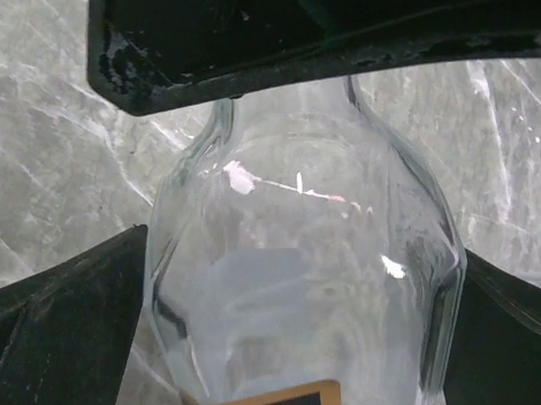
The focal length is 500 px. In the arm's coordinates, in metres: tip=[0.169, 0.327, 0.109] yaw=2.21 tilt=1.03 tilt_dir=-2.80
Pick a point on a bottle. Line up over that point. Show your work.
Bottle: at (306, 257)
Where the gripper would land: (197, 235)
Error right in the image ≈ -0.018 m (as if seen from straight overhead; perspective puts the point's pixel right of the landing spot)
Error up in the image ≈ 0.000 m
Image right, in the arm's axes = (cos(yaw), sin(yaw)) = (cos(2.21), sin(2.21)) = (-0.597, 0.803)
Image up, in the arm's axes = (-sin(yaw), cos(yaw)) = (-0.803, -0.597)
Move = error right × image right + error up × image up = -0.018 × (-0.597, 0.803) + 0.000 × (-0.803, -0.597) = (0.011, -0.014) m
Target = tip + move = (0.169, 0.327) + (0.011, -0.014) = (0.180, 0.313) m
Length of the move = √(0.011² + (-0.014)²) = 0.018 m
Lined up to begin with (within 0.02 m)? 0.018 < 0.02, so yes
